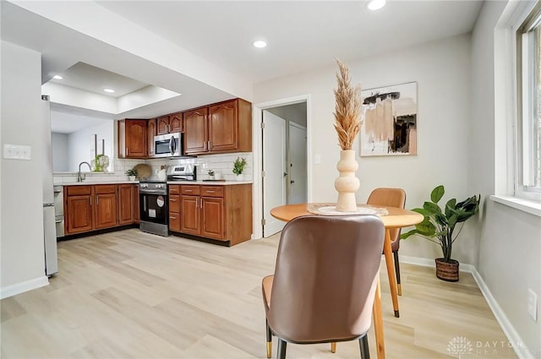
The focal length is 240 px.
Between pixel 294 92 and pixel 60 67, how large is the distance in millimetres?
2650

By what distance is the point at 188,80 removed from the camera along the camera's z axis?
9.24 feet

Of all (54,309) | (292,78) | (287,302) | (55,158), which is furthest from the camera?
(55,158)

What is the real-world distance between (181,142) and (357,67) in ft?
9.92

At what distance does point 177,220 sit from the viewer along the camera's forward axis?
3771 millimetres

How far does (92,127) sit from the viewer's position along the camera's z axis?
224 inches

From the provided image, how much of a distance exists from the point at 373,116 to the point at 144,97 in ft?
11.4

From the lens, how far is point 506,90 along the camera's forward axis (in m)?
1.70

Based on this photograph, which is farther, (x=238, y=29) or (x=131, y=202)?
(x=131, y=202)

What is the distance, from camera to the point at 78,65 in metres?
3.10

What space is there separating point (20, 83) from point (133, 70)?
3.00 feet

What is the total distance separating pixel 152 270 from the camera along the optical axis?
8.16ft

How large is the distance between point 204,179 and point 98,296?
2525 mm

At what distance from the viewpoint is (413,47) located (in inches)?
100

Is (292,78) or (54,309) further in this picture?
(292,78)

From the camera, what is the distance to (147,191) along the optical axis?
4.12m

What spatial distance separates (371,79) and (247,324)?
2.77 m

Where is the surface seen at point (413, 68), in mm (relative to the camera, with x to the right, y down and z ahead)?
(1535, -1186, 2547)

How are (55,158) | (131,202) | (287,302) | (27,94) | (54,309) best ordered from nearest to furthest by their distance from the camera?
(287,302) < (54,309) < (27,94) < (131,202) < (55,158)

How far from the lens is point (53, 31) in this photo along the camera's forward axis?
1.84 m

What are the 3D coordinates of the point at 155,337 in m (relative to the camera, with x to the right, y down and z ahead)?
(-0.70, 0.97, 1.46)

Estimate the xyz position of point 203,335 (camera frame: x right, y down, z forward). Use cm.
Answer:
(-42, 97, 148)
